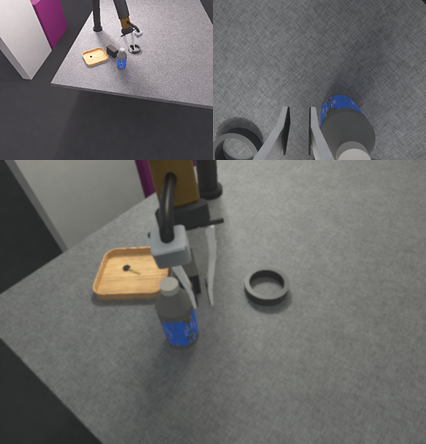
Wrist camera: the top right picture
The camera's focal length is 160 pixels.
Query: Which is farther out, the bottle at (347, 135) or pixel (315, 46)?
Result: pixel (315, 46)
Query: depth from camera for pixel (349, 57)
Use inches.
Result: 11.0 in
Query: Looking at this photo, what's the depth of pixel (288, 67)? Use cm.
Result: 28.5 cm
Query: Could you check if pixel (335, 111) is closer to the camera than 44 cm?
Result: yes
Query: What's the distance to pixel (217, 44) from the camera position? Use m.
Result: 0.284 m
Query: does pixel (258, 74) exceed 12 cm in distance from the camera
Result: yes
